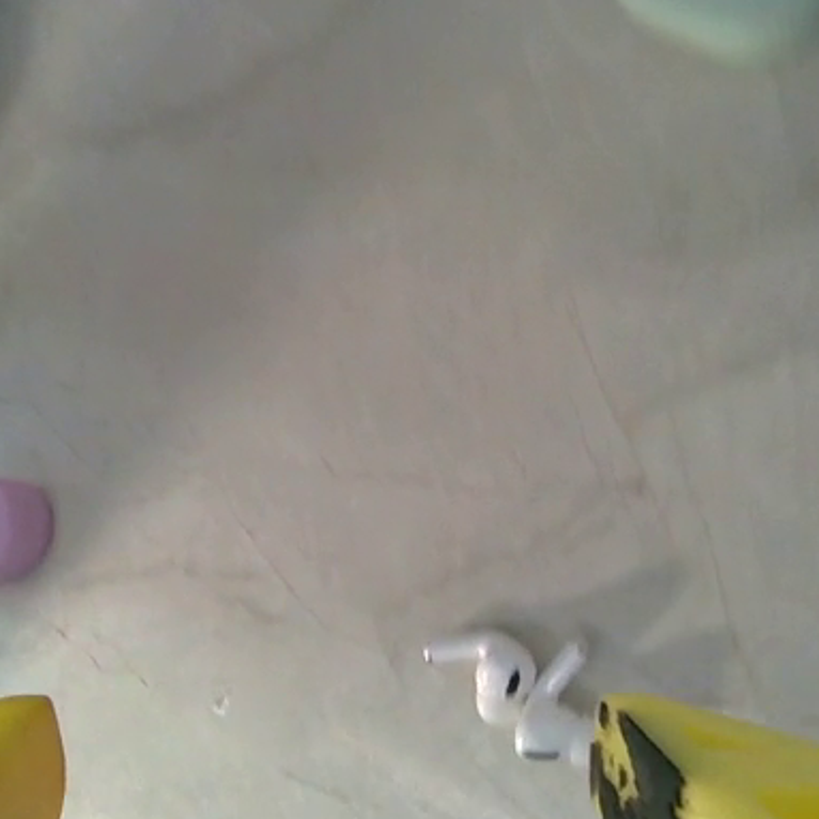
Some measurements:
* **approach-axis distance from the gripper tips to the whitish earbuds at (x=524, y=685):** 101 mm
* **the whitish earbuds at (x=524, y=685) lateral side vs the fingertips:** right
